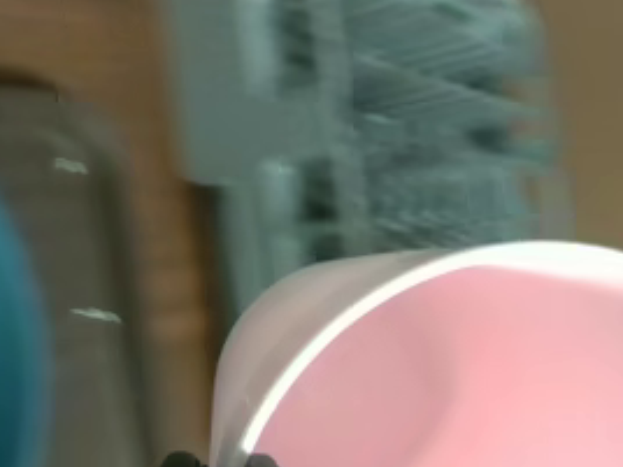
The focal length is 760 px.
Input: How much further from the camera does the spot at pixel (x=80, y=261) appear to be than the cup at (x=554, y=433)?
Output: 21.8 cm behind.
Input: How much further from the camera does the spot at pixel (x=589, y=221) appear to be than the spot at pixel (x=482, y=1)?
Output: 21.2 cm behind.
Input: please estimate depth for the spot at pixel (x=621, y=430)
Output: Somewhere near 13.1 cm.
